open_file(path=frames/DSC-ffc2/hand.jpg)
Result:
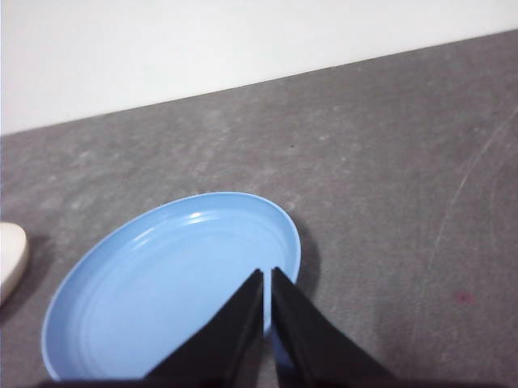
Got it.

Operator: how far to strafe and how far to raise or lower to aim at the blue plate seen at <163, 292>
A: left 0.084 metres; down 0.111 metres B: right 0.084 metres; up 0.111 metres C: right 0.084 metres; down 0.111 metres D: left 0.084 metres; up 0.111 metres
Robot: A
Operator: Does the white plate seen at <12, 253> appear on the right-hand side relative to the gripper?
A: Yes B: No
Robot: B
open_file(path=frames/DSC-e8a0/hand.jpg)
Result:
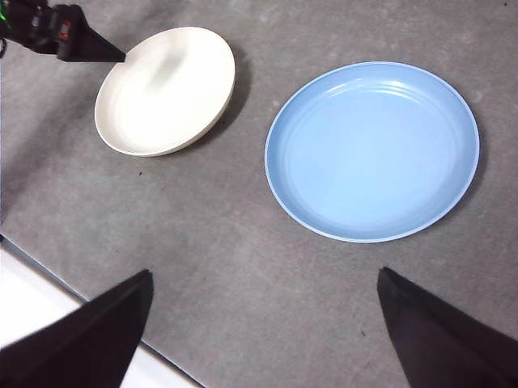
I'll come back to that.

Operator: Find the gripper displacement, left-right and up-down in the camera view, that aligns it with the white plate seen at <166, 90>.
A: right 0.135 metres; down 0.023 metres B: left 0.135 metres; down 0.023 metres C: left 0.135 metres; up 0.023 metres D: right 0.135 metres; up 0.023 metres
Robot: C
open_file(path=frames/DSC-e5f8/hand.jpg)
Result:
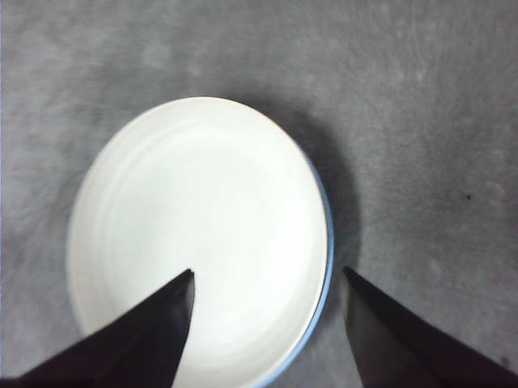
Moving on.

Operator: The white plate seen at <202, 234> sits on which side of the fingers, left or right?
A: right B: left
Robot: B
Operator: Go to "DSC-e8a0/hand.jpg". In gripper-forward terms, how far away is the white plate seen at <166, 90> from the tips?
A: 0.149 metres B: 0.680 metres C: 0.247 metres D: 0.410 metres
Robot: D
